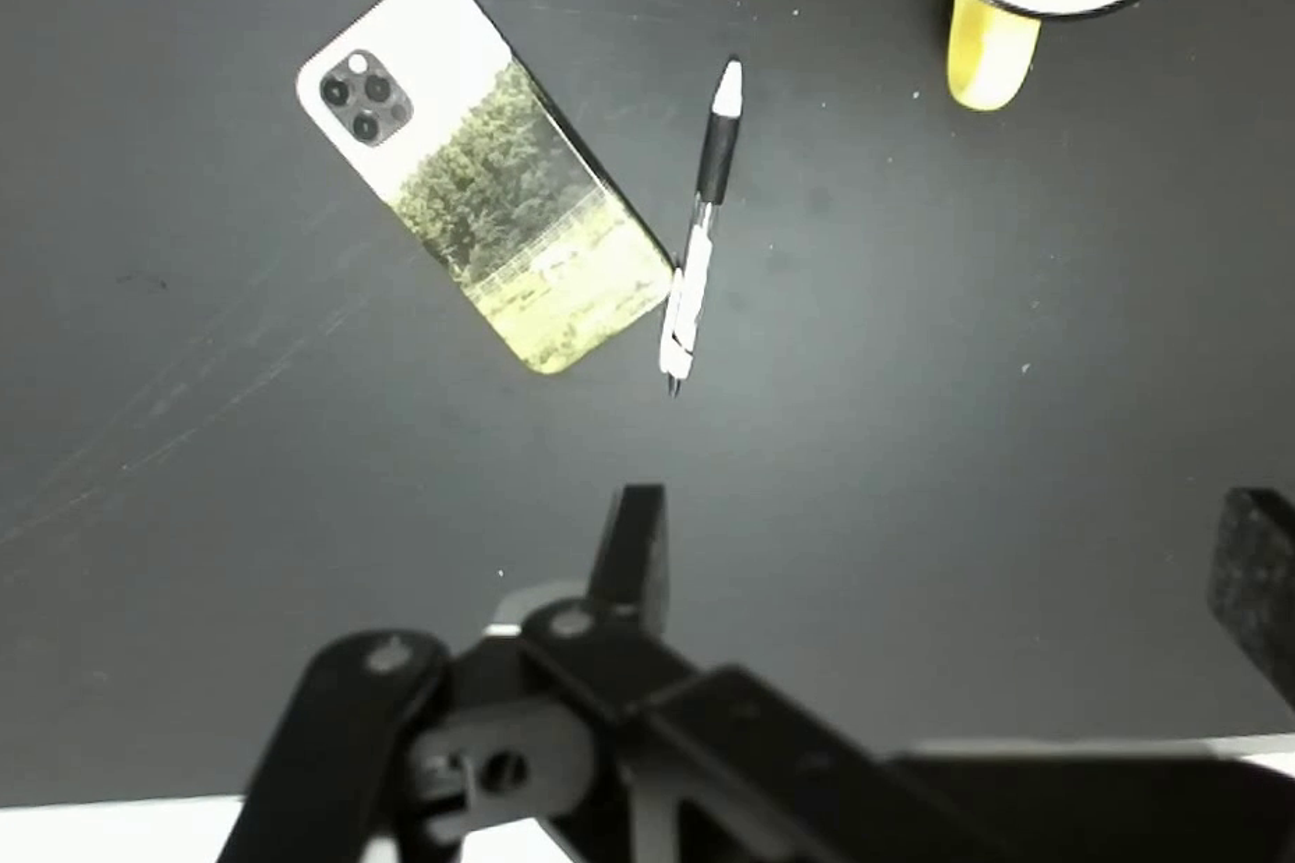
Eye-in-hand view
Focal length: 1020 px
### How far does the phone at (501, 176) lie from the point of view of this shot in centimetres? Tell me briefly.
Maybe 39.5 centimetres.

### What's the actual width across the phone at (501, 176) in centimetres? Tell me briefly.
About 7.6 centimetres, judging by the image.

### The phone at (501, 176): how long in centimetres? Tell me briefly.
That's around 15.0 centimetres.

